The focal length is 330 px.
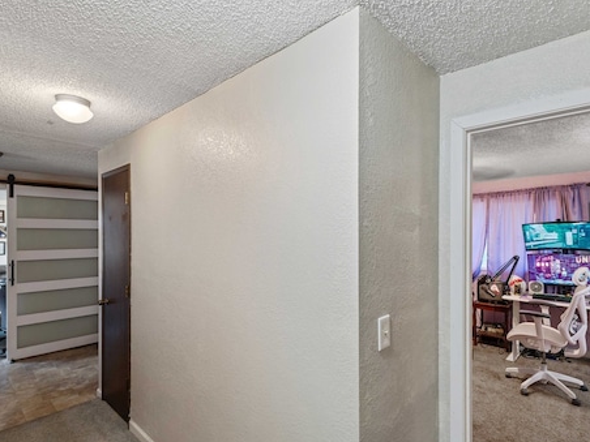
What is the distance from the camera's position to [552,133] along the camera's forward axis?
7.99ft

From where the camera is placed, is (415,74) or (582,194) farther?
(582,194)

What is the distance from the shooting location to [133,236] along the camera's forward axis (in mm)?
2595

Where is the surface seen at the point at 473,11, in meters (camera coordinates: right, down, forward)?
(0.64, -0.75, 1.16)

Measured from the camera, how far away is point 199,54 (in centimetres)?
150

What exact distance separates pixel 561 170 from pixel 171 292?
4.35 metres

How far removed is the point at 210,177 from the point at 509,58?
1.53 meters

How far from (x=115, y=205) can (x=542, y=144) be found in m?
3.66

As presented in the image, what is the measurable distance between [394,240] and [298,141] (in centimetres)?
55

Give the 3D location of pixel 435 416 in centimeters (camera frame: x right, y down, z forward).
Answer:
(68, 94, 150)

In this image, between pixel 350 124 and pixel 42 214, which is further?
pixel 42 214

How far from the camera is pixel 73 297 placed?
15.0 feet

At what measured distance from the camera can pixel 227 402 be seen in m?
1.64

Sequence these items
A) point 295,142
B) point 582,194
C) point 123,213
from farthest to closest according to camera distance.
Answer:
1. point 582,194
2. point 123,213
3. point 295,142

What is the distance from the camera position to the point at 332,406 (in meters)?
1.17

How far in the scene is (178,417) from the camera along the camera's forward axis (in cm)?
202

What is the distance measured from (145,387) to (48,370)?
220 cm

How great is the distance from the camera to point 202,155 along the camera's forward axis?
74.2 inches

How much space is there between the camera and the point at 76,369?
3.82 metres

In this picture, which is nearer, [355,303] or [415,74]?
[355,303]

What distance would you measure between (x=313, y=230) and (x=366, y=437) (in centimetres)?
75

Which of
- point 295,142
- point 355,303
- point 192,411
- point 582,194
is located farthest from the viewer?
point 582,194

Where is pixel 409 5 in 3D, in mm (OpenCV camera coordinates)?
(402, -746, 1141)
